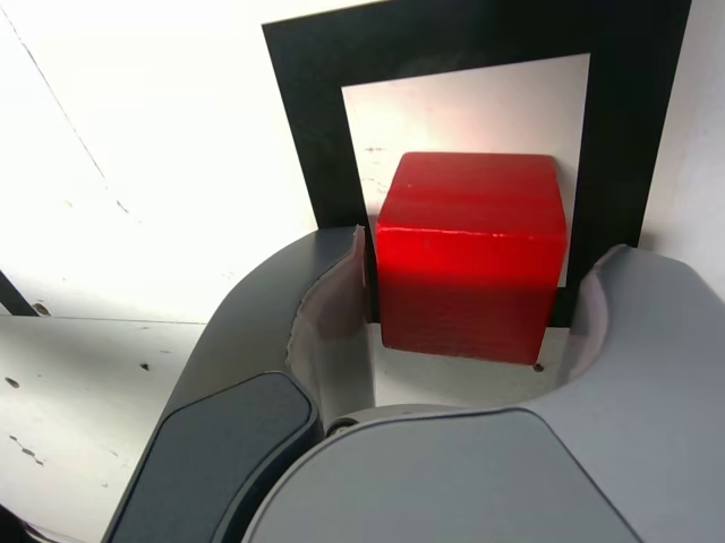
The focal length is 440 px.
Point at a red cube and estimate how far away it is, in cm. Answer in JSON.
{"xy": [471, 225], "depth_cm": 9.6}
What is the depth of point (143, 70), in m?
0.131
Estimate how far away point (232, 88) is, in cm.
12.7
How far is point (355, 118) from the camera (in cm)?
12.4
